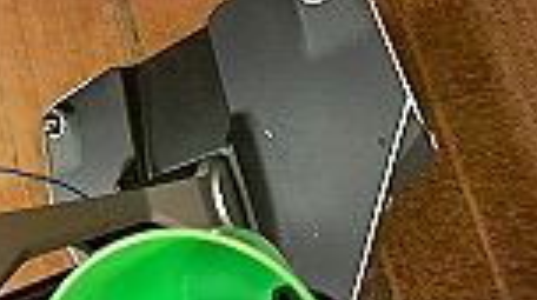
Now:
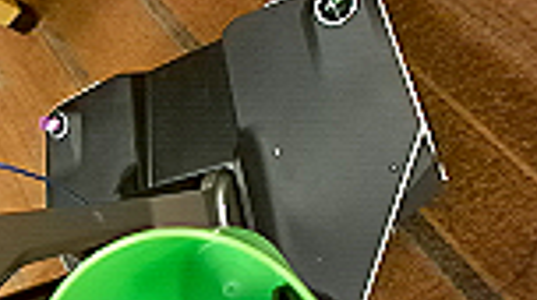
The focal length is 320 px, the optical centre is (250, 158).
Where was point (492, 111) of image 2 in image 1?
[501, 221]
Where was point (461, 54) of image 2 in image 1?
[502, 154]
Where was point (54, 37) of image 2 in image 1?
out of view
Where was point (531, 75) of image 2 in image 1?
out of view
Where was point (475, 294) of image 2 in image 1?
out of view
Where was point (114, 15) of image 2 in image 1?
out of view
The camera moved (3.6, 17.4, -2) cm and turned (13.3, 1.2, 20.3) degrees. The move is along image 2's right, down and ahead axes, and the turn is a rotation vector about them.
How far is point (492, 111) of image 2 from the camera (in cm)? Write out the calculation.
Match in image 1: (501, 221)
Lens distortion: small
With the camera's turn undone = (501, 221) rotated by (-13.3, -1.2, -20.3) degrees = (520, 204)
Parallax in y = 204 - 111 = 93 px
Pixels from centre = 204 - 158 = 46 px
Depth = (focal length × move down - pixels from centre × move ahead) / parallax = (320 × 17.4 - 46 × (-2)) / 93 = (5568 - (-92)) / 93 = 5660 / 93 = 60.9 cm
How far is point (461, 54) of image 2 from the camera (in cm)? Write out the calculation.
Match in image 1: (502, 154)
Lens distortion: small
With the camera's turn undone = (502, 154) rotated by (-13.3, -1.2, -20.3) degrees = (486, 142)
Parallax in y = 142 - 54 = 88 px
Pixels from centre = 142 - 158 = -16 px
Depth = (focal length × move down - pixels from centre × move ahead) / parallax = (320 × 17.4 - (-16) × (-2)) / 88 = (5568 - 32) / 88 = 5536 / 88 = 62.9 cm
